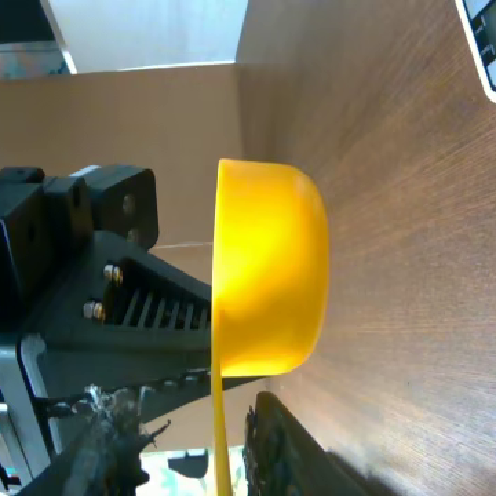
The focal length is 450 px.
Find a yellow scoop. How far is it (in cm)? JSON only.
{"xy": [272, 225], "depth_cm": 11.0}
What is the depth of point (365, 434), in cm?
42.0
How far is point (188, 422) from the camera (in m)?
0.88
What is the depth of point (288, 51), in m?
0.59
